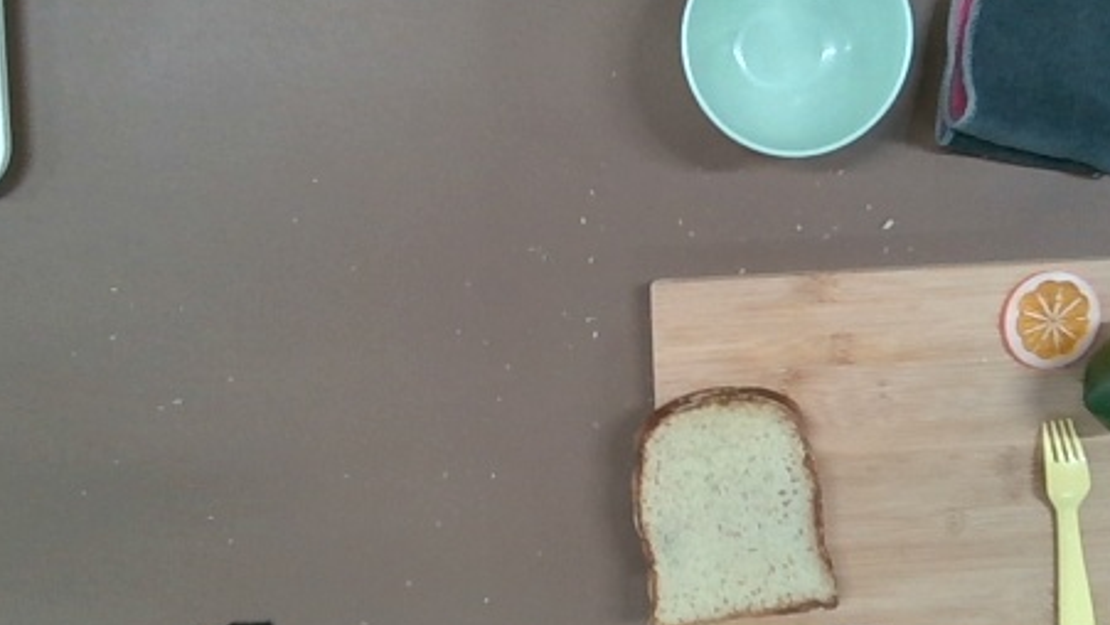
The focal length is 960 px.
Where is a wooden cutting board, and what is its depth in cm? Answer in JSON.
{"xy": [924, 414], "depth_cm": 56.6}
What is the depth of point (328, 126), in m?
0.547
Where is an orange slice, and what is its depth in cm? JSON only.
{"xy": [1049, 313], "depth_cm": 55.1}
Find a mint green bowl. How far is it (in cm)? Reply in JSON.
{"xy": [798, 33], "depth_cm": 52.5}
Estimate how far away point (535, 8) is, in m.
0.537
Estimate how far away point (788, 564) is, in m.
0.565
